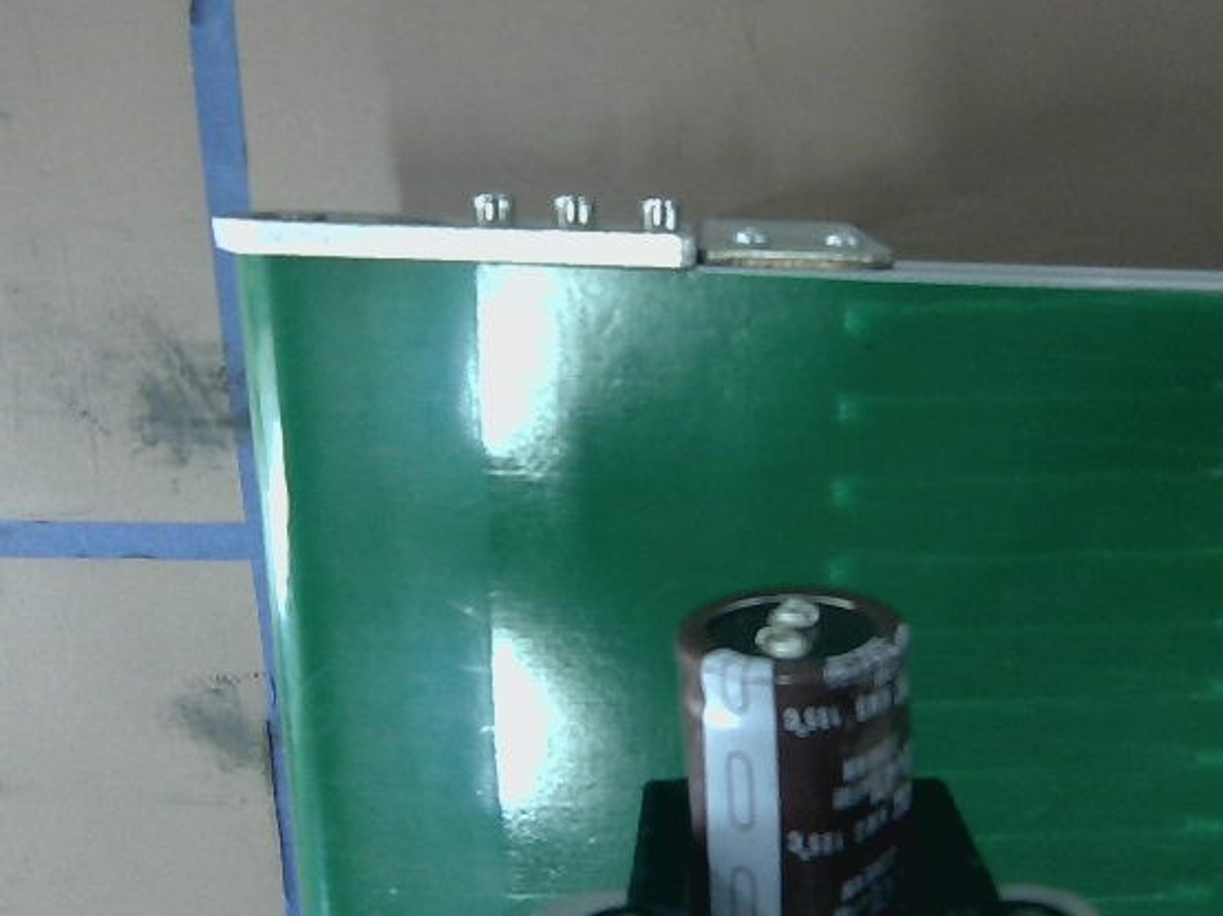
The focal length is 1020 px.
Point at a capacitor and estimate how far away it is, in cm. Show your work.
Location: (791, 672)
Opposite edges: (692, 801), (911, 793)
Size in pixels = sqrt((911 - 692)^2 + (801 - 793)^2) = 219 px
True size ≈ 2.9 cm
Depth = focal length * true size / size in pixels = 1020 * 2.9 / 219 = 13.5 cm
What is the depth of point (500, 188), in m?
0.236
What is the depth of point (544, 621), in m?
0.192
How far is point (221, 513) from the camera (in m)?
0.259
